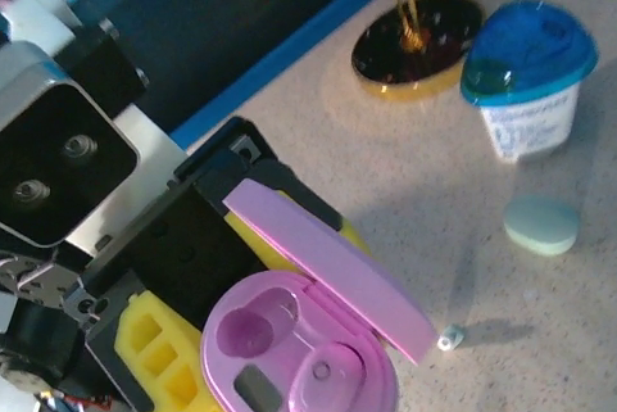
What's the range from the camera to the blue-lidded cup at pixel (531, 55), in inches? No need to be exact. Roughly 15 in.
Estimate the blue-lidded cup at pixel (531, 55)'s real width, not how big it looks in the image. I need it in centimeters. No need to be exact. Something like 9 cm.
